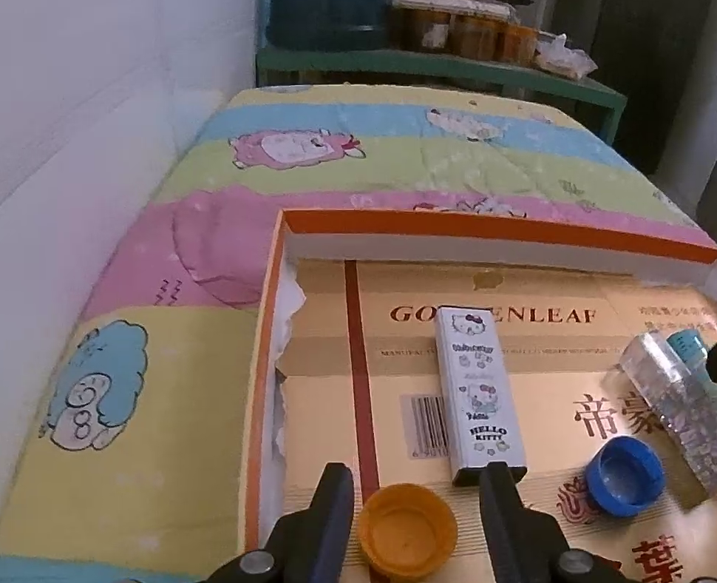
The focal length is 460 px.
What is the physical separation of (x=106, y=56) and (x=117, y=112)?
4.3 centimetres

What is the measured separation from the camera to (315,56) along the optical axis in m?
0.81

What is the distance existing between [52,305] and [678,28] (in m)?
2.33

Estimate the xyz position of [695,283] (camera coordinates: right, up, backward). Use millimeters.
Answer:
(232, 14, -253)

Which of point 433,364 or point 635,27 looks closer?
point 433,364

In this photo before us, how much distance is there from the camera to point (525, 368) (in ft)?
0.61

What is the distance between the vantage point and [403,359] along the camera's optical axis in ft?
0.61

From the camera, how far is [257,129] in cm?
43.8

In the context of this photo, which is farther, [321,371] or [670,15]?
[670,15]

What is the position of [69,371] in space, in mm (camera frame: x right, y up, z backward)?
(-136, -31, -179)

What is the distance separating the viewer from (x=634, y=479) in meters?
0.14

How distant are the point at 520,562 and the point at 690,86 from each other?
7.946 feet

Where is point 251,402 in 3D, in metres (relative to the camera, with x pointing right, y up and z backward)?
(-0.033, -0.033, -0.134)

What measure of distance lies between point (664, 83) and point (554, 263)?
2109 millimetres

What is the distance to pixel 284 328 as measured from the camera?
0.20 metres

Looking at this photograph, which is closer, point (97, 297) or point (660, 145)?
point (97, 297)

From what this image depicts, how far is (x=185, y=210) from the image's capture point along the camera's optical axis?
0.968ft

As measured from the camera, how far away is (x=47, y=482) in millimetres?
136

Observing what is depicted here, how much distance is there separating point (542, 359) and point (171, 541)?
0.555 feet

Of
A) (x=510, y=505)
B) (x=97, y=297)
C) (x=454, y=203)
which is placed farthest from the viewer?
(x=454, y=203)

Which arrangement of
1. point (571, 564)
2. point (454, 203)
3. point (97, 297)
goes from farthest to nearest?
point (454, 203)
point (97, 297)
point (571, 564)

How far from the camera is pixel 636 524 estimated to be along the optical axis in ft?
0.42

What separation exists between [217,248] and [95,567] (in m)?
0.18
